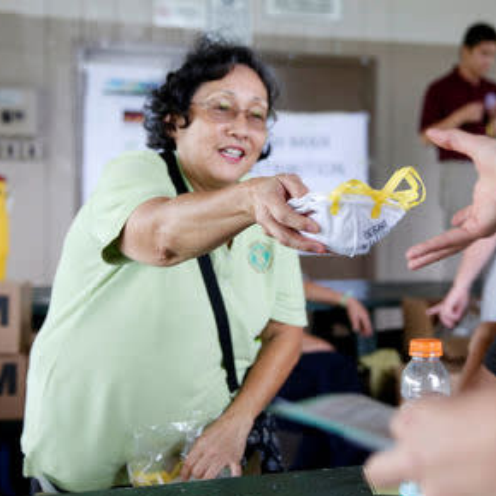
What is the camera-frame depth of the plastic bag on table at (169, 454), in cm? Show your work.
Edge pixels: (131, 484), (208, 418)
Real span across the line of sight ≈ 18.9 cm
Span in pixels = √((208 - 131)² + (484 - 418)²) = 101 px
Focal length ≈ 720 px
Depth = focal length × real span / span in pixels = 720 × 18.9 / 101 = 134.7 cm
